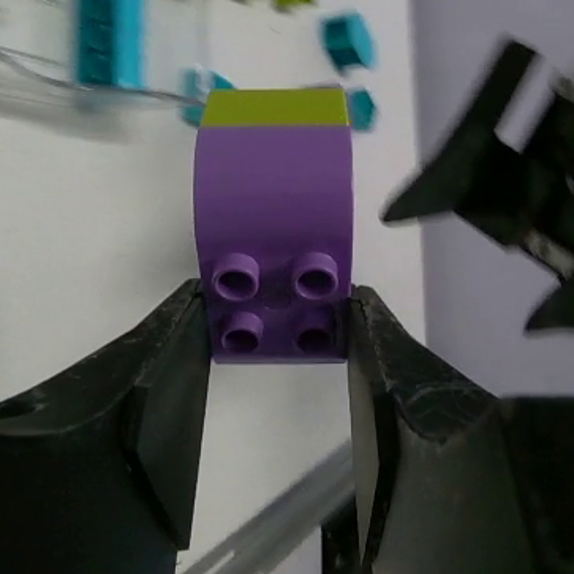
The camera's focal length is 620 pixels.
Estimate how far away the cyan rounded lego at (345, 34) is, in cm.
59.7
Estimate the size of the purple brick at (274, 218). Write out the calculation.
Real size ≈ 5.4 cm
Opposite edges: (274, 127), (274, 361)
Apparent size = 361 − 127 = 234 px
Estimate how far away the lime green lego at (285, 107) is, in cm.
13.7
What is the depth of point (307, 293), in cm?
13.0
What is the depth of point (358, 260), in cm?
65.1
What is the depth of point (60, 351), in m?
0.32
